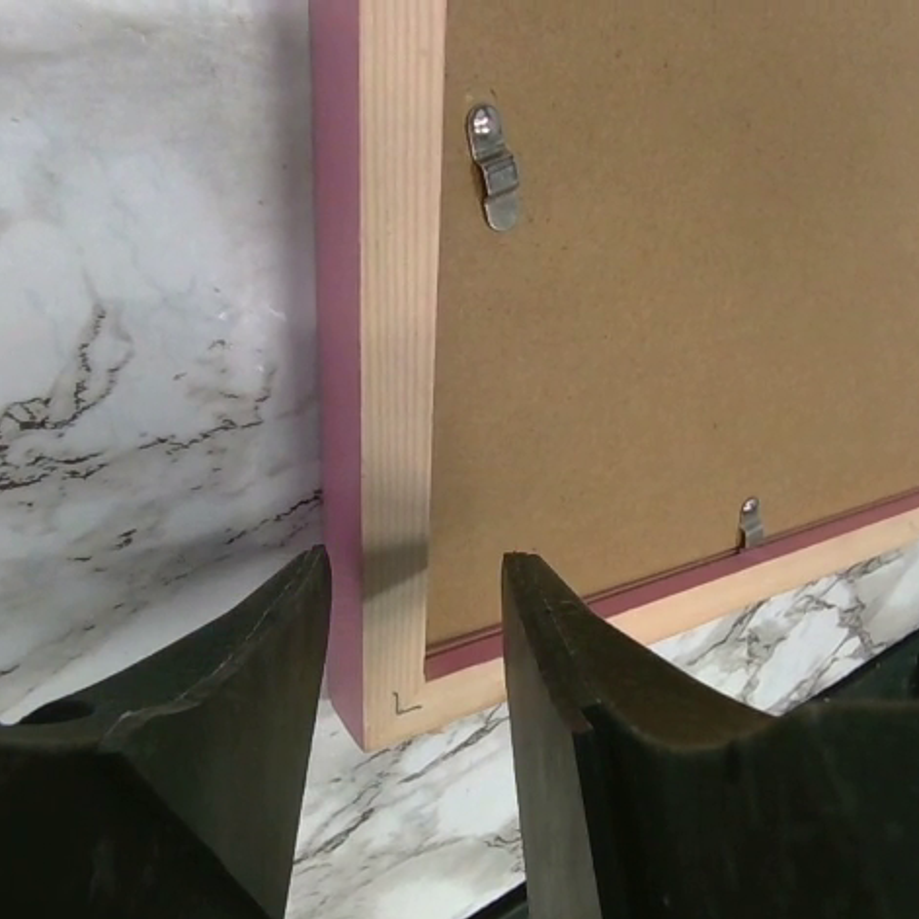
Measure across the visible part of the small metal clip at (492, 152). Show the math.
Physical size ~ 2.2 cm
Edge pixels: (482, 106), (509, 228)
Apparent size = sqrt((509 - 482)**2 + (228 - 106)**2) = 125 px
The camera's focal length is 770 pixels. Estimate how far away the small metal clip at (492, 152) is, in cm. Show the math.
Distance = focal length * physical size / apparent size = 770 * 2.2 / 125 = 13.6 cm
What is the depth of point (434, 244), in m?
0.129
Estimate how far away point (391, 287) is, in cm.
12.9
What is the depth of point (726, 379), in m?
0.199
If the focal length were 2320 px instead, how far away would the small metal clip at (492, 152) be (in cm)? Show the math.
Distance = focal length * physical size / apparent size = 2320 * 2.2 / 125 = 40.8 cm
